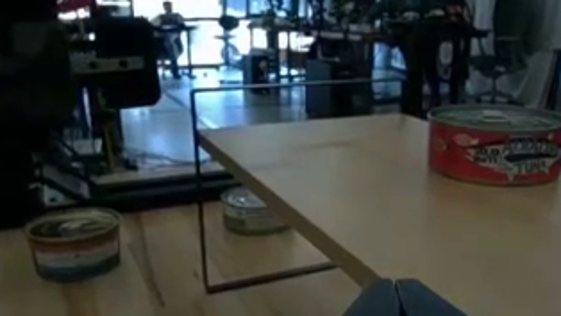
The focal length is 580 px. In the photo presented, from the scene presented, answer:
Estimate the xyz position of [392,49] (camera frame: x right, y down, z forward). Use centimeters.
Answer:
(76.6, -73.3, 392.8)

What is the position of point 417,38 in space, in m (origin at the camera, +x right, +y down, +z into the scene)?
(0.850, -0.733, 3.559)

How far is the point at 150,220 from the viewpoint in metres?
0.706

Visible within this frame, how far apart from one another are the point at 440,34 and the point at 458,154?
3.507m

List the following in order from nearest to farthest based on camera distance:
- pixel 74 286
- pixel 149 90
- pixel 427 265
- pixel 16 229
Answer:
pixel 427 265, pixel 149 90, pixel 74 286, pixel 16 229

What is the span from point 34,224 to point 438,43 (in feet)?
11.244

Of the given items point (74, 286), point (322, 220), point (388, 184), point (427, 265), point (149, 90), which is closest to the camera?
point (427, 265)

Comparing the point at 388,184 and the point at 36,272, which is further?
the point at 36,272

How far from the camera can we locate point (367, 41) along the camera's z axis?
155.41 inches

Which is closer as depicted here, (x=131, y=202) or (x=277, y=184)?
(x=277, y=184)

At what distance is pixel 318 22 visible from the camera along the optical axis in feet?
13.933

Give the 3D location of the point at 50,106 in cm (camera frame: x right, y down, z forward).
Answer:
(-14.9, -3.3, 39.9)

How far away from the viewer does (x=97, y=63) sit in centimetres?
42.4

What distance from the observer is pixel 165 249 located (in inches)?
24.31

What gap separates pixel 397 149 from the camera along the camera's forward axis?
0.415 meters

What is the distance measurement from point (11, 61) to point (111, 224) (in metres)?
0.231

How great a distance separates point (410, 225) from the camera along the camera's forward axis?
270mm

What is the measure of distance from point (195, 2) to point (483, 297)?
4.143 meters

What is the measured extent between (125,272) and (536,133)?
0.401 m

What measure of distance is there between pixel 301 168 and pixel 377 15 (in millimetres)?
3784

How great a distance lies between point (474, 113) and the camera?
0.361m

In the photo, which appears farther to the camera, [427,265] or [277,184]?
[277,184]

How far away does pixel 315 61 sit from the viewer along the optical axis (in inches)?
163.37
